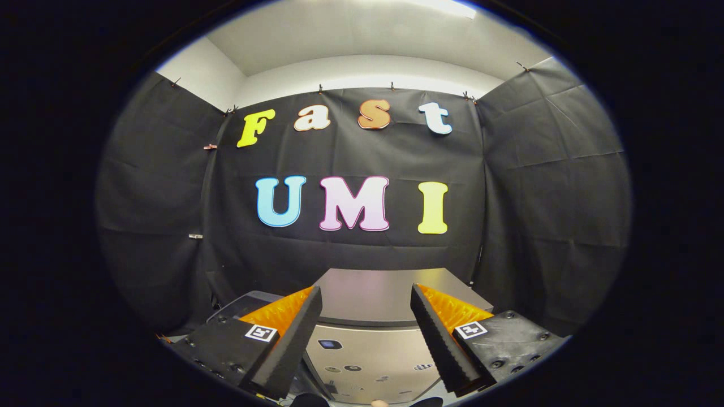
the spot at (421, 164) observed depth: 90.3 cm
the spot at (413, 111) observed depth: 92.2 cm
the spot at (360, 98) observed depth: 96.8 cm
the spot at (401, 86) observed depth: 98.2 cm
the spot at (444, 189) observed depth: 87.9 cm
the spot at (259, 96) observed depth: 108.1 cm
